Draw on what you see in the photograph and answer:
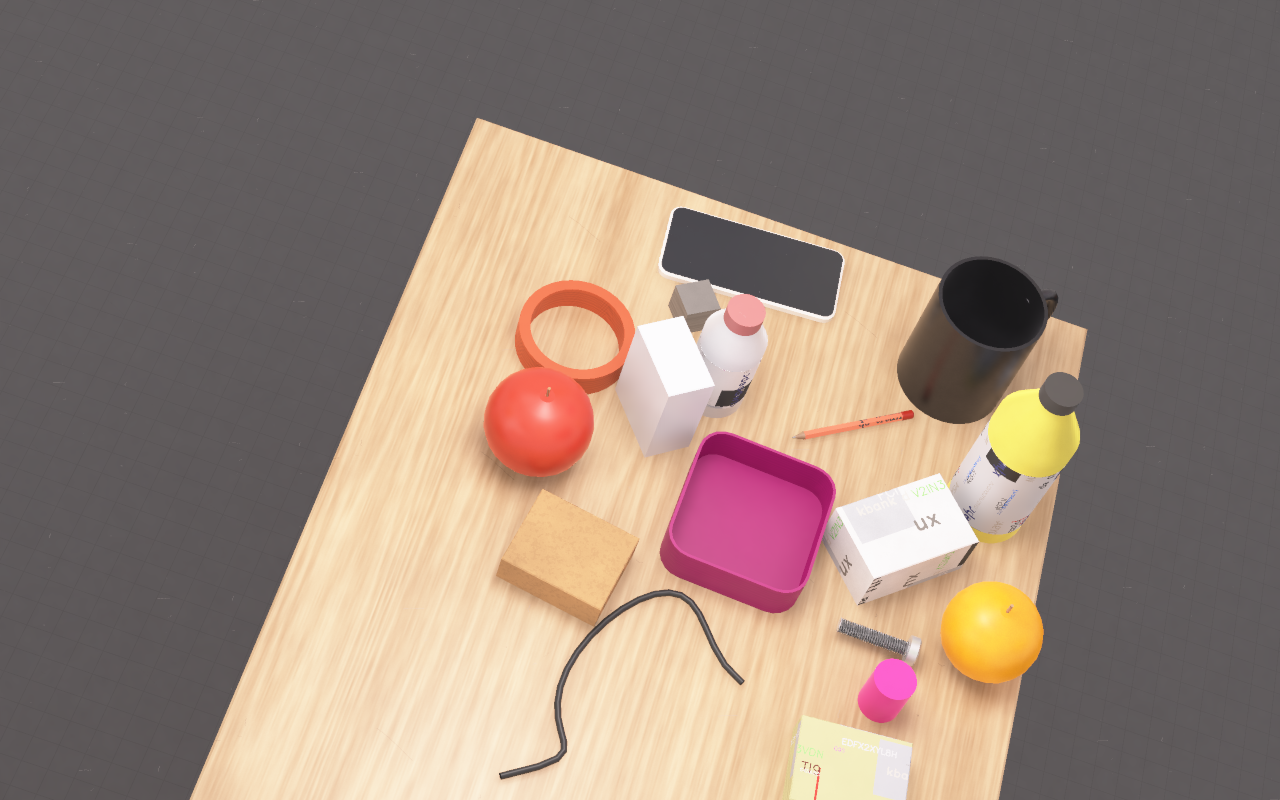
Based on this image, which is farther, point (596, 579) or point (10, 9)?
point (10, 9)

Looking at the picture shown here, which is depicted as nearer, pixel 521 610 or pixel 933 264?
pixel 521 610

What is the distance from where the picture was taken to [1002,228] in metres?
3.060

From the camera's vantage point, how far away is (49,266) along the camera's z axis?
2.717 m

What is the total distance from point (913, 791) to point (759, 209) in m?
1.512

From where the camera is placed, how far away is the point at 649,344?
1630mm

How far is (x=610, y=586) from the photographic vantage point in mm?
1589

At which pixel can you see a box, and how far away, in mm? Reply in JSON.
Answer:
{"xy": [567, 557], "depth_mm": 1595}

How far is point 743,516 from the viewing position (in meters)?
1.674

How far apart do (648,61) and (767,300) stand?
1375 millimetres

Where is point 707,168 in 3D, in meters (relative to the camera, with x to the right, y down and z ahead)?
(0.094, -0.324, 3.011)

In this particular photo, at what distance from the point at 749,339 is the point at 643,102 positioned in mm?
1458

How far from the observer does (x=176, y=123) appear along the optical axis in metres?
2.871

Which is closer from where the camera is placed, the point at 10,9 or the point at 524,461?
the point at 524,461

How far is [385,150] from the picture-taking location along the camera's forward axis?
2.916 metres

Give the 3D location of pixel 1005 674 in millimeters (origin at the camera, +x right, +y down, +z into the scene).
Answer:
(272, 204, 1602)

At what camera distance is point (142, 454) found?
260.5 centimetres

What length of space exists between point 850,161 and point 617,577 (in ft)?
5.185
